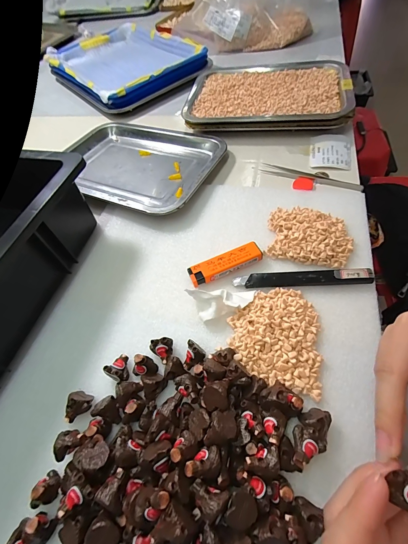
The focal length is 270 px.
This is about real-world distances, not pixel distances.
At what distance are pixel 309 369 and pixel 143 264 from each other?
0.664ft

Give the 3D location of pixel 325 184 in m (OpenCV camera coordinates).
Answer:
(0.160, -0.115, 0.356)

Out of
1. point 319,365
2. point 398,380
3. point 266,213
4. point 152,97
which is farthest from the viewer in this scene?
point 152,97

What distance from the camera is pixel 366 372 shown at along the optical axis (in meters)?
0.224

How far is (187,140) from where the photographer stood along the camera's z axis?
43.6 centimetres

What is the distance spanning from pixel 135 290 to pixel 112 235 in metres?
0.094

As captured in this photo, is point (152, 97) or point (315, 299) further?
point (152, 97)

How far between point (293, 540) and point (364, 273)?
0.214 metres

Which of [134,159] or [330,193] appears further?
[134,159]

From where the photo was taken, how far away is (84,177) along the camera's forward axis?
16.39 inches

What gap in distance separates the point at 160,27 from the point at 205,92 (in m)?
0.429

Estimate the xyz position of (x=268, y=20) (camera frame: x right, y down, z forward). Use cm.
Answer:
(13.6, -53.4, 57.5)

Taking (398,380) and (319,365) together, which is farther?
(319,365)

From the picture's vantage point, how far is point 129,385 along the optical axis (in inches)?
8.92

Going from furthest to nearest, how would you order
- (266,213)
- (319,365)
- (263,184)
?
(263,184), (266,213), (319,365)

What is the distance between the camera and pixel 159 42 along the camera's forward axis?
0.622m

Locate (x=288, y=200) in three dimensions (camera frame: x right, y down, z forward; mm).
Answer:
(107, -91, 344)

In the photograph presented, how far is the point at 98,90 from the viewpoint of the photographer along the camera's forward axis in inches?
19.69

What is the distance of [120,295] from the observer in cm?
29.4

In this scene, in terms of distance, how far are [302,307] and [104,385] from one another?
0.194 m

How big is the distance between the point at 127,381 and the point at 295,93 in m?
0.481

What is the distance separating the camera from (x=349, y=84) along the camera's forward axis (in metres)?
0.414

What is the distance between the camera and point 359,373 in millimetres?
224
